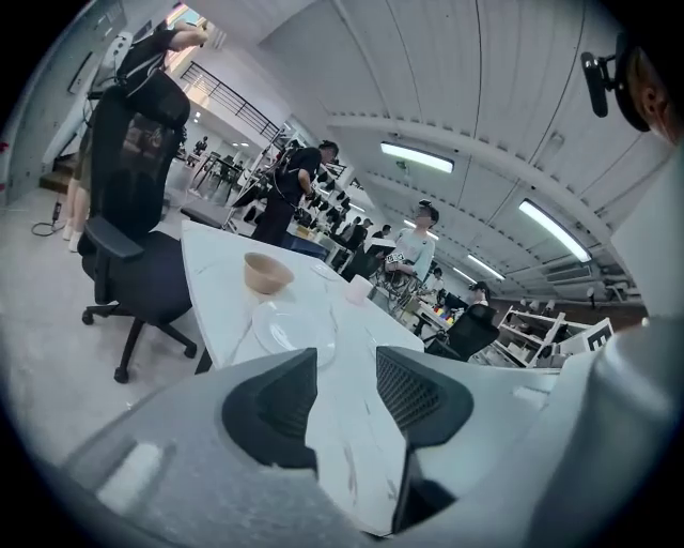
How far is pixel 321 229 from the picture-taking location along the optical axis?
215.9 centimetres

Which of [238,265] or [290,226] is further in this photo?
[290,226]

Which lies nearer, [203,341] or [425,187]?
[203,341]

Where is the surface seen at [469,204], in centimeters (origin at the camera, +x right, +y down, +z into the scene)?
(250.0, -128.0, 263.1)

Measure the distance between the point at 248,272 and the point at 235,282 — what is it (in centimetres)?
4.1

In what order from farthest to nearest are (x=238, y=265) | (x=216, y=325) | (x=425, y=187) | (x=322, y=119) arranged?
(x=425, y=187) → (x=322, y=119) → (x=238, y=265) → (x=216, y=325)

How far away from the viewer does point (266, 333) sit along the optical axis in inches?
9.07

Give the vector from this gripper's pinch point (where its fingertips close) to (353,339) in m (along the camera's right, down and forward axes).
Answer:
(0.013, 0.117, 0.259)

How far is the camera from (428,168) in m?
2.535

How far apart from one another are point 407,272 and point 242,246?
4.149ft

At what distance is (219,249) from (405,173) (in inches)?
133.35

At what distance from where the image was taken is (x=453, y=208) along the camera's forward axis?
10.057 feet

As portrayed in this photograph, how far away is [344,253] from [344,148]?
8.217 ft

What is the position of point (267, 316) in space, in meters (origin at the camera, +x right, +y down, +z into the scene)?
(-0.136, 0.084, 0.265)

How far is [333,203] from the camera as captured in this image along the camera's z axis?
3469 mm

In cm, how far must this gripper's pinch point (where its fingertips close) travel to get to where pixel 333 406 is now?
14.7

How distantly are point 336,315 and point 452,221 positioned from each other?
14.416ft

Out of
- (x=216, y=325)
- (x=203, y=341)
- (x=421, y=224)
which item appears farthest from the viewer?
(x=421, y=224)

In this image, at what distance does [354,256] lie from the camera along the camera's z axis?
7.792 ft

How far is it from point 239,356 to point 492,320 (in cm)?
160.6

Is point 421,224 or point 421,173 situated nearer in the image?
point 421,224

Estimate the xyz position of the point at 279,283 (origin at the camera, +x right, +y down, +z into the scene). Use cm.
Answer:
(-13.0, 2.8, 30.8)

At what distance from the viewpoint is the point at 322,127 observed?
2752 millimetres

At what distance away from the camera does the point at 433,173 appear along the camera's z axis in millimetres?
2573

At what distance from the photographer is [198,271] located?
237 mm

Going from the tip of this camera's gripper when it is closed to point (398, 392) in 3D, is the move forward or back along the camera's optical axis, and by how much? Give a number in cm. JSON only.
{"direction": "back", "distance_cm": 3.9}

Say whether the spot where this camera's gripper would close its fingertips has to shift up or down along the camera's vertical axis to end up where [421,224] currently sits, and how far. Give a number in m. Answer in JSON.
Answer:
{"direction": "up", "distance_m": 0.473}
